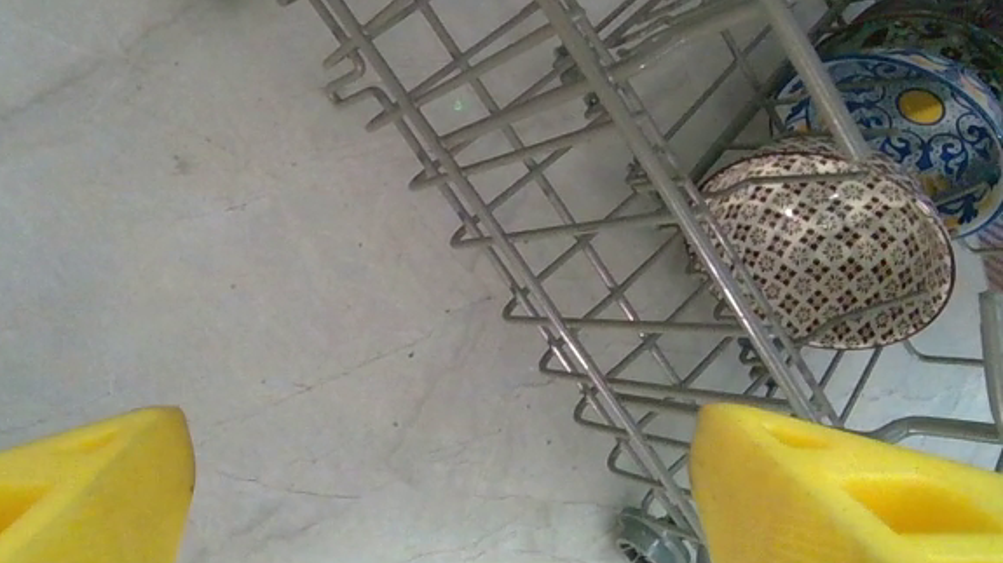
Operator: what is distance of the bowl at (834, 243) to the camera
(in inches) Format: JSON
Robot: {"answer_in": 12.6}
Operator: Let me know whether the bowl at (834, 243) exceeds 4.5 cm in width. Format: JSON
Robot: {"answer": true}
